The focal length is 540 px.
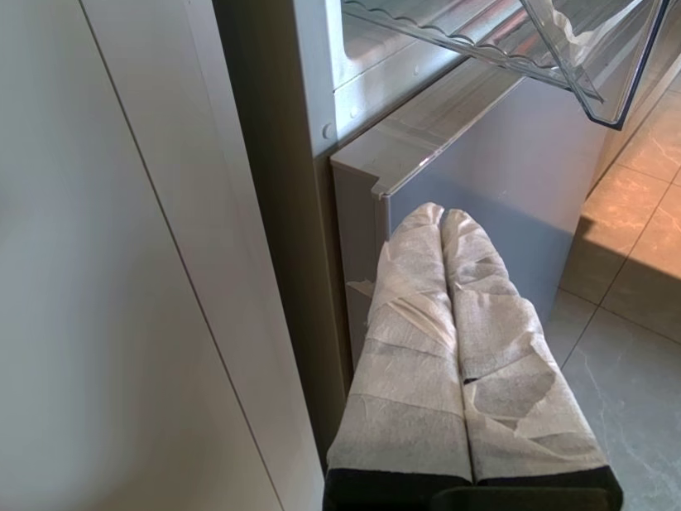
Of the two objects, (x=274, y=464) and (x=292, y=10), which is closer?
(x=292, y=10)

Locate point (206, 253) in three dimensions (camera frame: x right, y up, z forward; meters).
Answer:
(-0.089, 0.002, 0.373)

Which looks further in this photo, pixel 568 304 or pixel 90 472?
pixel 568 304

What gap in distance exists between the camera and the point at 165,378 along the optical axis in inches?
15.49

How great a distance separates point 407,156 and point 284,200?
10.4 cm

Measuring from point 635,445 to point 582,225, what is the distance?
662mm

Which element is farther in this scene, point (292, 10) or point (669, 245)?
point (669, 245)

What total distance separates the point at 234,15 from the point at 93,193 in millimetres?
134

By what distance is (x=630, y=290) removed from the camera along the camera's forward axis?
1.33 m

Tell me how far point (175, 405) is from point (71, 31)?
27.0 cm

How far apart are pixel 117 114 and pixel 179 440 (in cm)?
26.9

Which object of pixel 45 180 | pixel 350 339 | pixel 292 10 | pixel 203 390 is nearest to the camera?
pixel 45 180

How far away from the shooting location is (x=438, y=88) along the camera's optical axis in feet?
1.47

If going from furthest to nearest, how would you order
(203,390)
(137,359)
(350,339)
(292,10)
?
(350,339) → (203,390) → (137,359) → (292,10)

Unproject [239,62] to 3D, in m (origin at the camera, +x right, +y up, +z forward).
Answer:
(-0.064, 0.122, 0.351)

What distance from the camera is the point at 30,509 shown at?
348mm

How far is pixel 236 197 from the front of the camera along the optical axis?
0.37 m

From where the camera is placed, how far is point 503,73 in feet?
1.52

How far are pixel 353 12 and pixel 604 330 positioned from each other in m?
1.10

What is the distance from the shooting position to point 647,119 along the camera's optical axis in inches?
73.49

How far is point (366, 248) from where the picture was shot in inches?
16.04

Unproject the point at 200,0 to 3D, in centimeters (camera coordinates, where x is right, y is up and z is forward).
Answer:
(-7.2, 13.2, 28.7)

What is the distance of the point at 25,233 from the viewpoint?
0.884 feet
